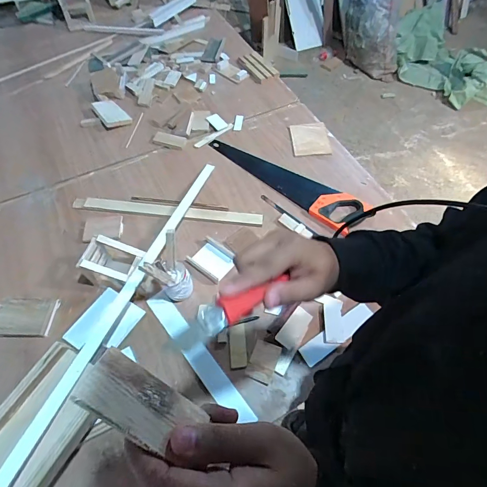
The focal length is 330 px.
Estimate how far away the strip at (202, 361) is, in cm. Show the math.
Opposite edges: (155, 299), (245, 423)
Actual size ~ 31.7 cm
Size in the image = sqrt((245 - 155)**2 + (423 - 299)**2) = 153 px
Distance from the camera = focal length * actual size / size in the image = 330 * 31.7 / 153 = 68.4 cm
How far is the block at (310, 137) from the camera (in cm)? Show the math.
Opposite edges: (291, 142), (328, 138)
Actual size ~ 11.8 cm
Size in the image = sqrt((328 - 291)**2 + (142 - 138)**2) = 37 px
Distance from the camera = focal length * actual size / size in the image = 330 * 11.8 / 37 = 105.2 cm
